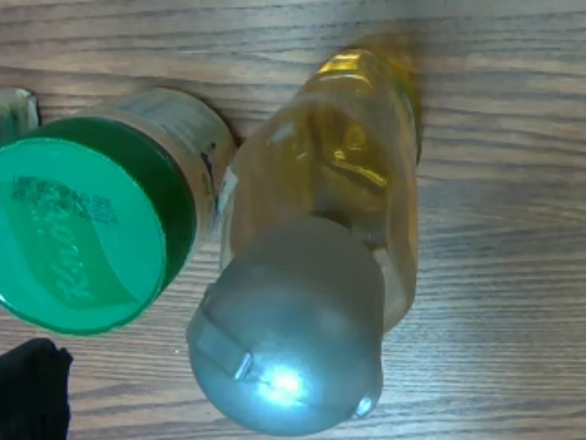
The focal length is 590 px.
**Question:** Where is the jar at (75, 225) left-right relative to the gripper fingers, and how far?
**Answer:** Left by 9.1 centimeters.

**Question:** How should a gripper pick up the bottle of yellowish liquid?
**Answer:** Grip its body firmly, keeping it upright.

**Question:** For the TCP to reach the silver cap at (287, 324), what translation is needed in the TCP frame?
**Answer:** Left by 1.3 centimeters, then up by 1.2 centimeters, then back by 0.2 centimeters.

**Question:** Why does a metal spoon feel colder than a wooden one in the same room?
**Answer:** Metal conducts heat away from your hand faster than wood does.

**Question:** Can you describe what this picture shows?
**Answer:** Seen from above, a clear bottle of yellowish liquid with a grey cap stands on a wood-grain surface beside a container with a green lid, with a dark object at the lower left edge.

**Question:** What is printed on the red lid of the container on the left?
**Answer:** The lid is actually green, with a dark printed code and raised lettering on it.

